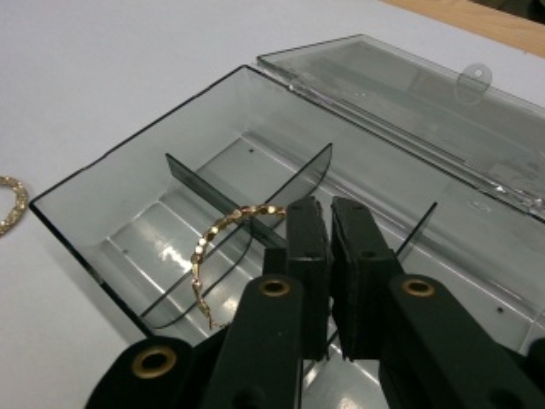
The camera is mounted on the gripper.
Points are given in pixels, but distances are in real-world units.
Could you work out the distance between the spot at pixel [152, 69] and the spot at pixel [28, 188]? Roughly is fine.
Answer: 0.12 m.
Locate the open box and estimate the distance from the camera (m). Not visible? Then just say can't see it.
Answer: [143, 183], 0.19 m
